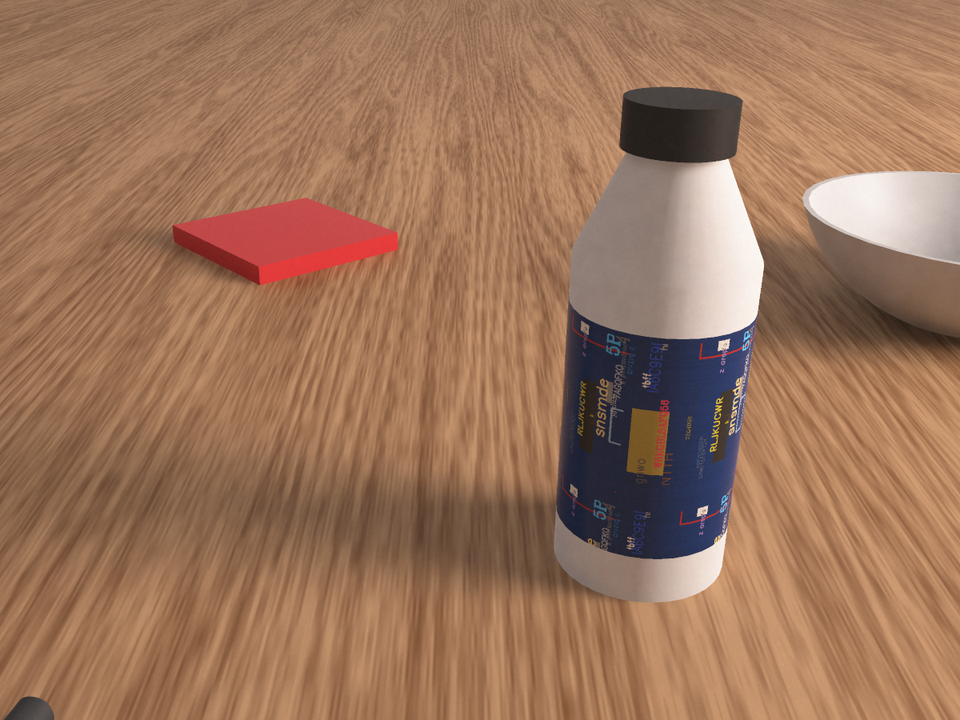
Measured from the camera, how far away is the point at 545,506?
349mm

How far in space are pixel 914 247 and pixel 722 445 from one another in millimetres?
329

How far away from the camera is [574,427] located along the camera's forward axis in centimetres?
29.7

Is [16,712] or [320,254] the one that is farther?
[320,254]

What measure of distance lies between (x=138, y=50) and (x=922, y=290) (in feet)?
3.27

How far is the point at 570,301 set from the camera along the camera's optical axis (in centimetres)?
29.1

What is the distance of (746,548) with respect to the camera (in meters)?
0.33

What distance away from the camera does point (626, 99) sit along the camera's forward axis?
0.27 metres

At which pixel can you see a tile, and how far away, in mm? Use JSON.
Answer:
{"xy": [284, 239], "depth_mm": 564}

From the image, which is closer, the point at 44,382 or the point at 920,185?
the point at 44,382

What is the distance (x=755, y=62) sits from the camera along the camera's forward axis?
121.4 centimetres

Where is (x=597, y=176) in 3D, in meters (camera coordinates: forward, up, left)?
(0.736, 0.127, -0.081)

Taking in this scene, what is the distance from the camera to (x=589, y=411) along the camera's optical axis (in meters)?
0.29

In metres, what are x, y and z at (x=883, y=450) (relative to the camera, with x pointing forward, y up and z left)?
(0.388, -0.033, -0.148)

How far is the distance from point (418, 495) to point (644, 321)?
0.12 meters

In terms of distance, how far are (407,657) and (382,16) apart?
1.38 m

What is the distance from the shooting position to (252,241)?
56.1 centimetres

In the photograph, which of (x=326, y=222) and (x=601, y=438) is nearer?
(x=601, y=438)
